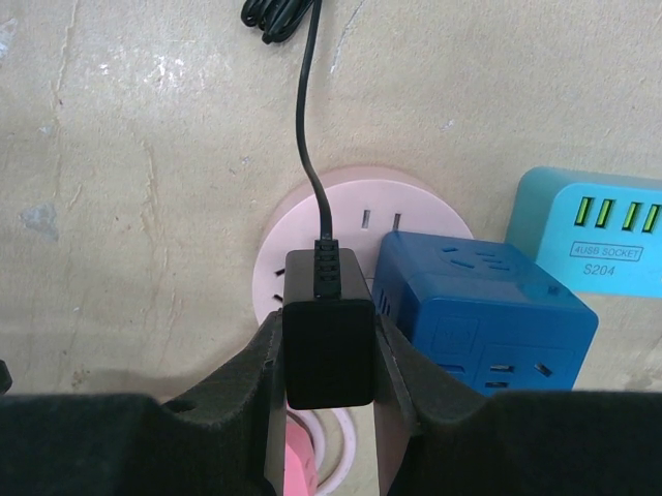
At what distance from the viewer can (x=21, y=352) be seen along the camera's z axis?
0.23 m

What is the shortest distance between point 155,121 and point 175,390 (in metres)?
0.14

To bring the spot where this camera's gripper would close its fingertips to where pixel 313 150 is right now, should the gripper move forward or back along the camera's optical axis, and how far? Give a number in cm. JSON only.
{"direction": "forward", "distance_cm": 5.2}

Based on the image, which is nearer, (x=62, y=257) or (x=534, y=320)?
(x=534, y=320)

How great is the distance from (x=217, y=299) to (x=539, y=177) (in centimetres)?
16.2

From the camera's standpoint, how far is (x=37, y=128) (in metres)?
0.19

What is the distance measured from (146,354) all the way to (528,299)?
186mm

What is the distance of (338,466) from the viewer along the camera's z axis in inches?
10.38

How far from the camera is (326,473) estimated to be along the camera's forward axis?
26.8 cm

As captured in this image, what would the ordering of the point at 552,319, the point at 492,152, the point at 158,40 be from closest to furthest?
the point at 552,319 → the point at 158,40 → the point at 492,152

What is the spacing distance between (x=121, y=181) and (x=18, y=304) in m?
0.09

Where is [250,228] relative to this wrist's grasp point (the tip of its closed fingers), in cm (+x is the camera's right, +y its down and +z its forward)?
(-3.8, -3.7, 6.4)

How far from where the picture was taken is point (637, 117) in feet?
0.66

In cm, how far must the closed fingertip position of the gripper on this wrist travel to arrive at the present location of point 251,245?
8.2

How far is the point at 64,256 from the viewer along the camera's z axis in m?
0.21

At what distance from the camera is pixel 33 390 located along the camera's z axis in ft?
0.78

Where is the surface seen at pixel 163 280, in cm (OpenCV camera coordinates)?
(-8.1, 1.6, 21.9)

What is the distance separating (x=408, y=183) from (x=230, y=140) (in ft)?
0.26

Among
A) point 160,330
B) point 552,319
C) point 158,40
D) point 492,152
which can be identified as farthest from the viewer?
point 160,330

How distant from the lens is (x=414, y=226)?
19.8 centimetres

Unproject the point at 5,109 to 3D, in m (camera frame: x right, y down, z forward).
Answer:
(-0.135, -0.058, 0.188)

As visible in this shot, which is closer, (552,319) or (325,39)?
(552,319)

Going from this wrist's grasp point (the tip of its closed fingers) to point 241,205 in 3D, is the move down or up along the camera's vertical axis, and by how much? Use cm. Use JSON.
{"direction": "up", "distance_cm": 4.8}

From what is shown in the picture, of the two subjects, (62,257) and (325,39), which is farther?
(62,257)

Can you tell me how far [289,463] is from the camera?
0.726ft

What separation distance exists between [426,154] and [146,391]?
0.19m

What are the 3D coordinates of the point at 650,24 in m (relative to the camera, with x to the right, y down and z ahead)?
(0.136, -0.095, 0.188)
